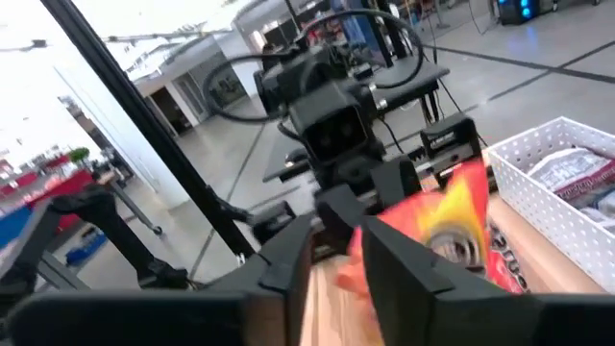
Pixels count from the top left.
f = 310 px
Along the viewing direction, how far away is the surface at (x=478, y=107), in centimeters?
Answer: approximately 298.8 cm
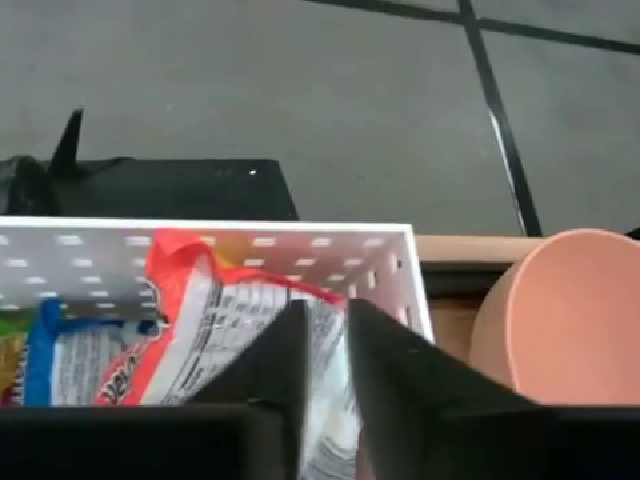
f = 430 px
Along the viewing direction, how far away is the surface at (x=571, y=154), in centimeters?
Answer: approximately 177.2 cm
